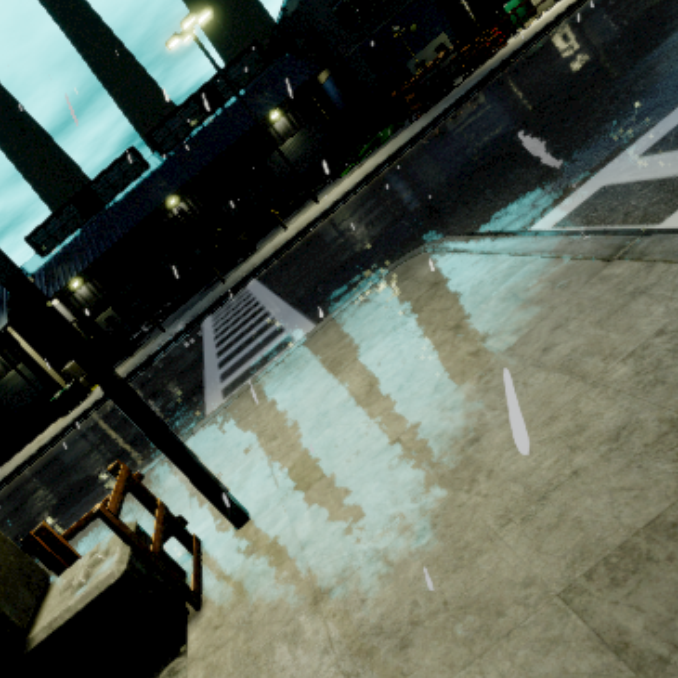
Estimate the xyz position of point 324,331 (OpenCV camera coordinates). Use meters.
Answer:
(-0.29, -0.09, 10.02)

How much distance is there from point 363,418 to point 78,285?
41.1 metres

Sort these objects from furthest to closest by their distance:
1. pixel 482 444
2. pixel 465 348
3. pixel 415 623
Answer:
pixel 465 348 > pixel 482 444 > pixel 415 623

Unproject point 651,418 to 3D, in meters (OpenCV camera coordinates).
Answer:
(1.84, 0.49, 3.71)

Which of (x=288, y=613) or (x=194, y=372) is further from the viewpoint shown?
(x=194, y=372)

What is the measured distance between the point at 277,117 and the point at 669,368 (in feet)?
142

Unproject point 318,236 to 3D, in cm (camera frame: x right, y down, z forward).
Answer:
(-85, -370, 2231)

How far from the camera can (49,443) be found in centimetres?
2445

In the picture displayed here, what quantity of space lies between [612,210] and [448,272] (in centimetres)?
205

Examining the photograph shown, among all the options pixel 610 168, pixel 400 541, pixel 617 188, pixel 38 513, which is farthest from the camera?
pixel 38 513

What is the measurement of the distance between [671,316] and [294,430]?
420cm

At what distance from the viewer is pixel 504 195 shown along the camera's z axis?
35.2 ft

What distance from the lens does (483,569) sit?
349 cm

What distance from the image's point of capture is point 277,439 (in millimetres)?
7313

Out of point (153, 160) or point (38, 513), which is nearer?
point (38, 513)

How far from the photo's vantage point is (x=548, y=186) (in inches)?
376

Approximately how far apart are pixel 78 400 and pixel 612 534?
28833mm

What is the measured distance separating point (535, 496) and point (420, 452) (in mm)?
1364

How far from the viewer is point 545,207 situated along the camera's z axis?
350 inches

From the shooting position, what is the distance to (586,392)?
4.30 meters

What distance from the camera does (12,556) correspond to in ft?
17.2

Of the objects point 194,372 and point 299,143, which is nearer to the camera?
point 194,372

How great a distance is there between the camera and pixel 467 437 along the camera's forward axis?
15.6ft
